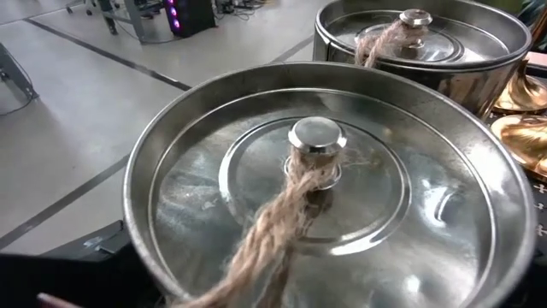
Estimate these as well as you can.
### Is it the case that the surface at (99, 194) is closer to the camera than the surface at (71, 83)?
Yes

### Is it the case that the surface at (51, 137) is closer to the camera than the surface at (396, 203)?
No

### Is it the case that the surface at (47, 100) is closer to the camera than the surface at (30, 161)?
No

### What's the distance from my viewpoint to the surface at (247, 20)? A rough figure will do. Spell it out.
Three hundred twenty centimetres

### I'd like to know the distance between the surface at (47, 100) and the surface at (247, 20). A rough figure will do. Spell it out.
Two hundred fourteen centimetres

